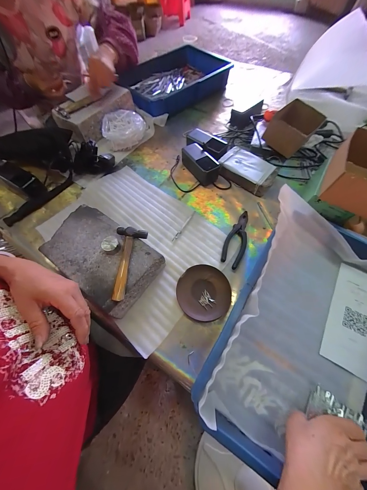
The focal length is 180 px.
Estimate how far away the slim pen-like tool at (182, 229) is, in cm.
47.8
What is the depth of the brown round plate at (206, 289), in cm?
39.3
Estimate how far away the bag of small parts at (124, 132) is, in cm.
62.6
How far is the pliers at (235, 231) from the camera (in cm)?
45.3
